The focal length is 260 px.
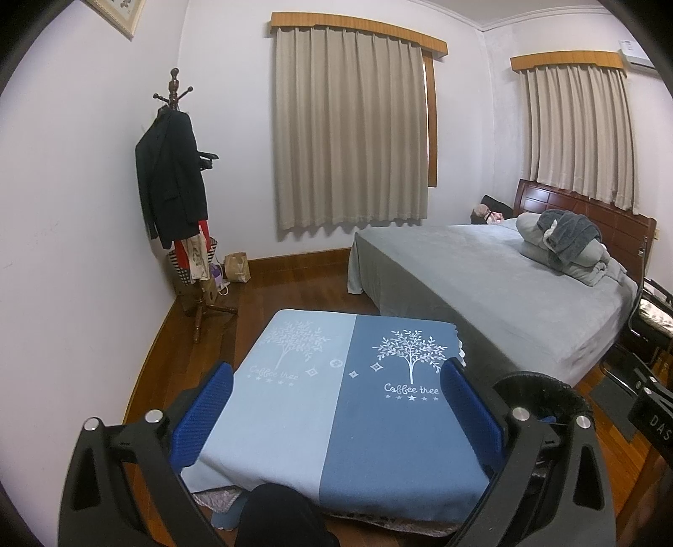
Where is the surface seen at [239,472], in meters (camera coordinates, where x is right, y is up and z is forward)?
(-0.185, -0.356, 0.374)

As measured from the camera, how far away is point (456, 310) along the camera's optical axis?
988 mm

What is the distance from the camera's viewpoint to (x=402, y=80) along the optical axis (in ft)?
6.115

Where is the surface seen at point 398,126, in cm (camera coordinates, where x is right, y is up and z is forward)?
(60.3, 155.5, 209.6)

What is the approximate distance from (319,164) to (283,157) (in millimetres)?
327

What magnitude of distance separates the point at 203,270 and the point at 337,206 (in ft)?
4.431

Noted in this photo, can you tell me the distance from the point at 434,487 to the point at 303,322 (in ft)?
2.009

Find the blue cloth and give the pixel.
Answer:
(336, 404)

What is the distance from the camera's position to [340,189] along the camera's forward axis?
89.16 inches

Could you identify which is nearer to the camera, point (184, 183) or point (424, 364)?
point (424, 364)

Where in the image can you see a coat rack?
(174,86)

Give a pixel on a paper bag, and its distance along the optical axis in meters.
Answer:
[237, 267], 2.241 meters

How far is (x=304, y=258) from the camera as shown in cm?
249.9

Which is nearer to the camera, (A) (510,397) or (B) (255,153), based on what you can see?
(A) (510,397)

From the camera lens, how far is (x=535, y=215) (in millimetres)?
1411

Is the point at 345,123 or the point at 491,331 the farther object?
the point at 345,123

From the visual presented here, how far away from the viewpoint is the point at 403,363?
0.637 m

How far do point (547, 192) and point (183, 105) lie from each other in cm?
366.5

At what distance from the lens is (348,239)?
2.570m

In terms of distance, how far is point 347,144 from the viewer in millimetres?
2098
